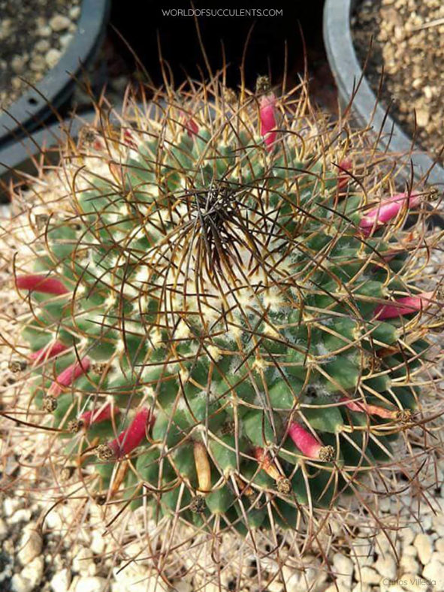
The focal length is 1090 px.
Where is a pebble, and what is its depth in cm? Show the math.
Pixel: (29, 544)
Opposite edges: (24, 565), (34, 524)
Size in the image = √((34 - 24)² + (565 - 524)²) = 42 px
Physical size ≈ 1.2 cm
Distance = focal length · physical size / size in the image = 1090 · 1.2 / 42 = 31.1 cm
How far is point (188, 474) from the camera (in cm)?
26.6
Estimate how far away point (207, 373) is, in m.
0.257
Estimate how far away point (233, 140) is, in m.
0.295
